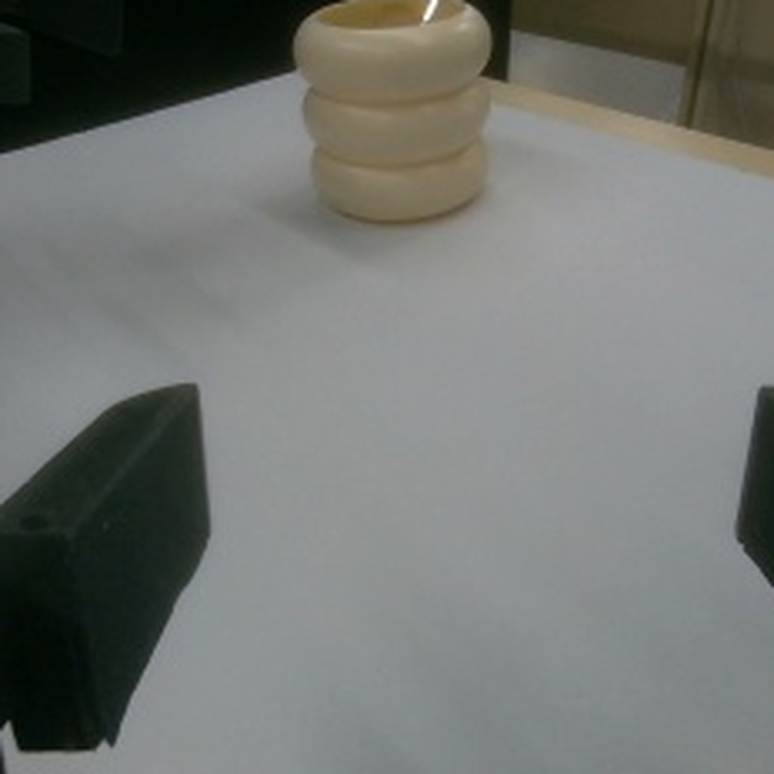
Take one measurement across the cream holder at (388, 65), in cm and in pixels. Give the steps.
Physical size ≈ 9.8 cm
Edges: (305, 108), (488, 108)
Size in the image = 488 − 305 = 183 px
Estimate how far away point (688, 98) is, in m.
1.770
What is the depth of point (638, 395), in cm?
27.6
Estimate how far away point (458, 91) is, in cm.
37.1
